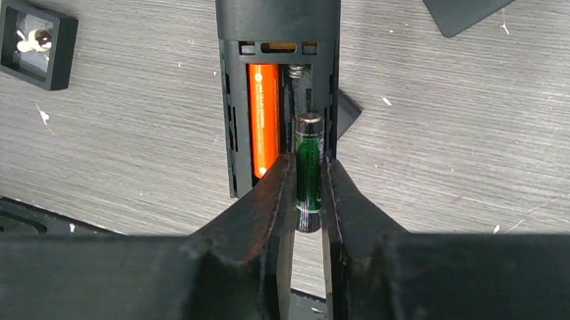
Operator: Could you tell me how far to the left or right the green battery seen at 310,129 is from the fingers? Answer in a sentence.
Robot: Relative to the jaws, the side-to-side position of the green battery seen at 310,129 is 1mm to the right.
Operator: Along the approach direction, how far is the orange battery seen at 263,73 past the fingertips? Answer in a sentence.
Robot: In the gripper's forward direction, the gap from the tips to the orange battery seen at 263,73 measures 16mm.
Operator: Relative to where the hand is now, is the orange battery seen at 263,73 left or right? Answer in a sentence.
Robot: To grasp the orange battery seen at 263,73, the jaws have to slide left.
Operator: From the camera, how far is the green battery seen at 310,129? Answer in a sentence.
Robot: The green battery seen at 310,129 appears at a camera distance of 135mm.
